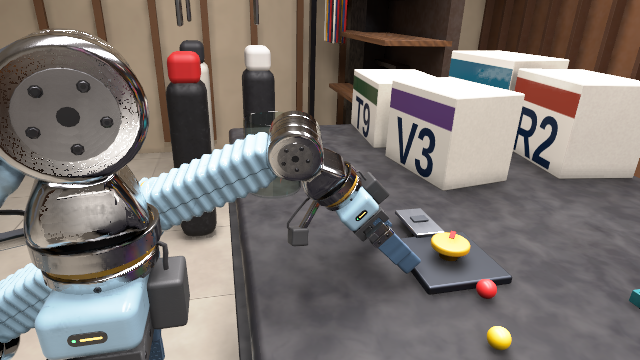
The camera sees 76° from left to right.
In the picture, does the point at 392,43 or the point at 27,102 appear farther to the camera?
the point at 392,43

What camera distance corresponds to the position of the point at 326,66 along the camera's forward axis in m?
3.40

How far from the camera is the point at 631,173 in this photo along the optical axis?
0.96 metres

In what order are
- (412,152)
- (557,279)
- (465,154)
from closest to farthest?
(557,279) → (465,154) → (412,152)

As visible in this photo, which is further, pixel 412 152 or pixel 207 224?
pixel 207 224

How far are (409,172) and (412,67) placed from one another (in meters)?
1.80

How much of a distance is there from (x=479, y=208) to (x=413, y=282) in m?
0.30

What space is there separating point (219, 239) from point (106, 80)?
2008 millimetres

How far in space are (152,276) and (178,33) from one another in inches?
124.80

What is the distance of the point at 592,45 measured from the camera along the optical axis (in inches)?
102.03

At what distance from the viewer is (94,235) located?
0.21 m

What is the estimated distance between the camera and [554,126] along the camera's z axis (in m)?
0.96

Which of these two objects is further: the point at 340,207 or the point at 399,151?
the point at 399,151

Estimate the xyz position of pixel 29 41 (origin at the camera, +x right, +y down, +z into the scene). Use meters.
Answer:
(-0.121, -0.058, 0.170)

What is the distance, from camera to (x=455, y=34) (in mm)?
2191

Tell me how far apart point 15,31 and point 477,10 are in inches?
139.91

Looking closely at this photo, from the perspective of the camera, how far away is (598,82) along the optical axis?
35.43 inches

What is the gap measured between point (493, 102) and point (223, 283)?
53.82 inches

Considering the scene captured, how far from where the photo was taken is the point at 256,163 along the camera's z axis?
50.2 centimetres

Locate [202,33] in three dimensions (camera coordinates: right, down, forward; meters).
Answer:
(-0.878, -1.095, 3.051)

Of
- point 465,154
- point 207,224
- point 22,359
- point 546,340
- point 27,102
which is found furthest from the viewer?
point 207,224

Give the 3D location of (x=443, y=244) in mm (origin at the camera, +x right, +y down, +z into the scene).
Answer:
(179, 94, 593)

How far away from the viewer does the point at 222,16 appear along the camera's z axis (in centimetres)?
307.5
